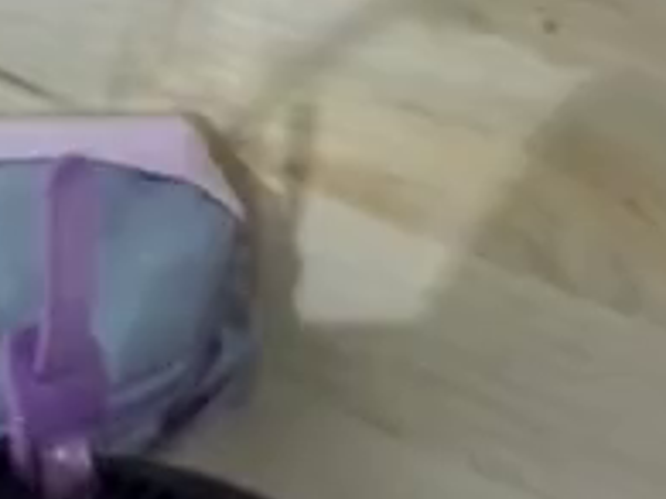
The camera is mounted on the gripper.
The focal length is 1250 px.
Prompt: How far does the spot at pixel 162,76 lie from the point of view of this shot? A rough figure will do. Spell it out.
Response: thirty centimetres

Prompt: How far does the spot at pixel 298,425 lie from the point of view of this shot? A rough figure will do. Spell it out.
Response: thirty centimetres

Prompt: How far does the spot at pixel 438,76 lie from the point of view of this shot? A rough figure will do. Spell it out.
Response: twenty-nine centimetres

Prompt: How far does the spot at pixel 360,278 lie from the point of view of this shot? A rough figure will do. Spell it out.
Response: thirty centimetres

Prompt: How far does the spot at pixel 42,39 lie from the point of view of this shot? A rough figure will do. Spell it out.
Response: thirty centimetres

